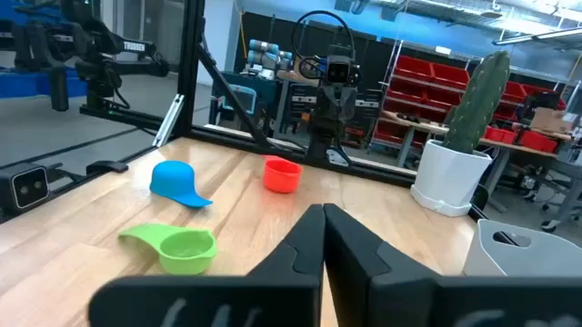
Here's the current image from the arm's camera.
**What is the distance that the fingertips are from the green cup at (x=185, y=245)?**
Estimated at 0.279 meters.

